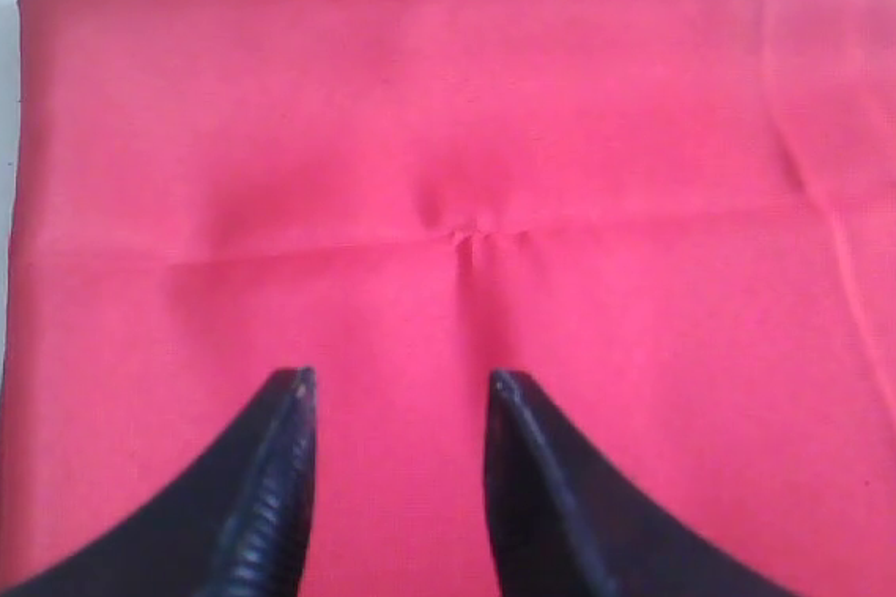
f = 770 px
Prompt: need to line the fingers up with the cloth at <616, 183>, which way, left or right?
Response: right

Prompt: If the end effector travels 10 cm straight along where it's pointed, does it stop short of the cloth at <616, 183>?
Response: yep

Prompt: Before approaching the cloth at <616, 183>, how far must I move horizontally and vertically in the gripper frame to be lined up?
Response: 9.8 cm right; 3.9 cm down

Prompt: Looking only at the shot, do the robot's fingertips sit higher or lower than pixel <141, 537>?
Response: higher

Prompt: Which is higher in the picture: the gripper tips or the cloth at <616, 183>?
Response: the cloth at <616, 183>

